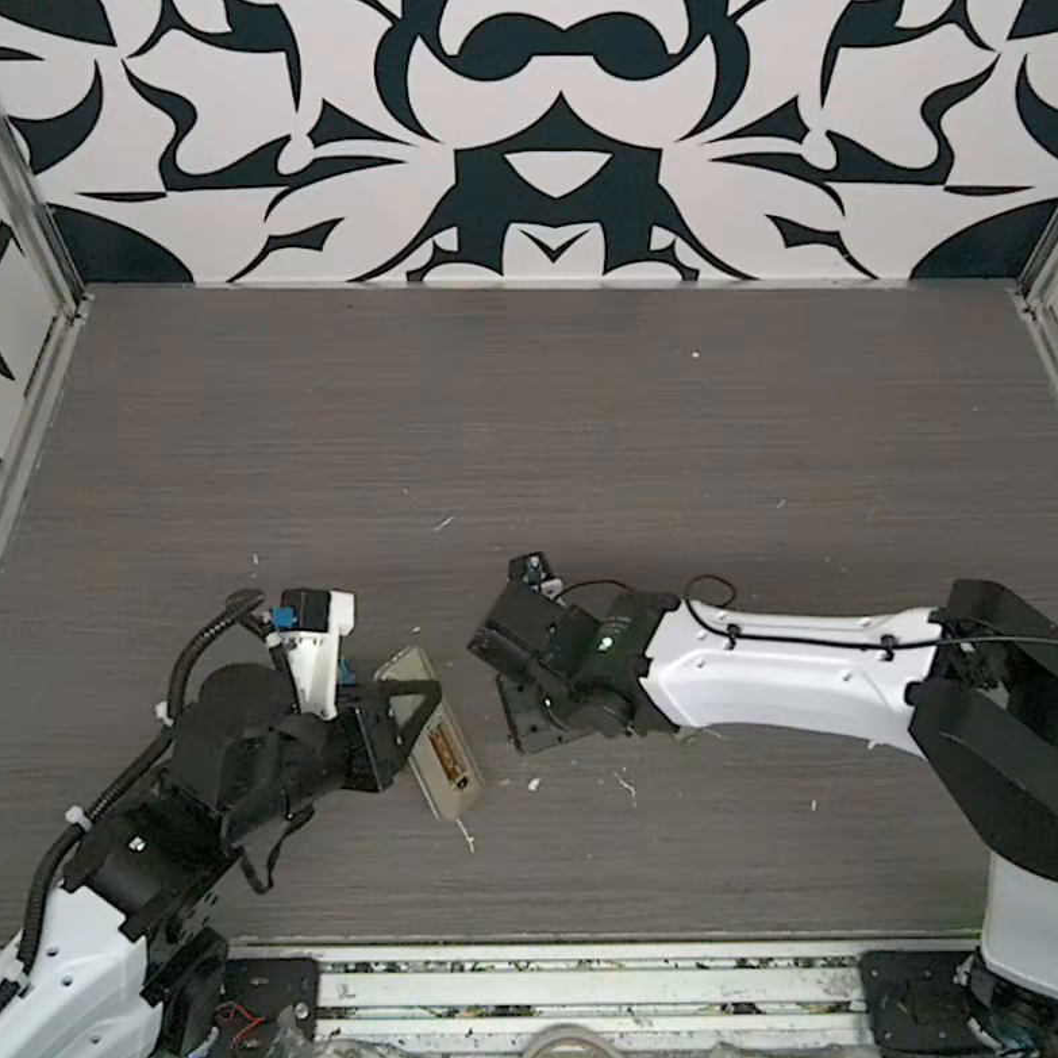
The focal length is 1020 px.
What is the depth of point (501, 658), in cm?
71.0
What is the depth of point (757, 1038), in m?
0.74
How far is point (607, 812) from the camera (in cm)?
85.5
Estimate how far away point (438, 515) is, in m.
1.03
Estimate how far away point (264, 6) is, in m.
0.99
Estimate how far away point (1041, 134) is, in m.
1.12
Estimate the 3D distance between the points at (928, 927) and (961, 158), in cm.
77.7
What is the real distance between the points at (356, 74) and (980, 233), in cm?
74.4
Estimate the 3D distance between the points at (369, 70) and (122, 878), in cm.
77.1
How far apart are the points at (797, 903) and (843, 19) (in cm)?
80.6
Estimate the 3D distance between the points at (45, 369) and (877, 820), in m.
1.01
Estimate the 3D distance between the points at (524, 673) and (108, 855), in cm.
27.6
